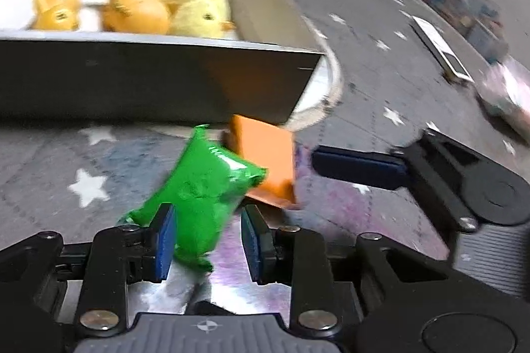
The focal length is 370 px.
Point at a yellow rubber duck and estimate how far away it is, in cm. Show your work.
Location: (196, 18)
Edge pixels: (172, 16), (230, 21)
Apparent size = sqrt((230 - 172)**2 + (21 - 16)**2) = 58 px
Real size ~ 4.7 cm
Distance = focal length * real size / apparent size = 370 * 4.7 / 58 = 30.0 cm
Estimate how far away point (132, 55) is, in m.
0.21
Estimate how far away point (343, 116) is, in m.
0.32
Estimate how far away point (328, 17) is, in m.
0.46
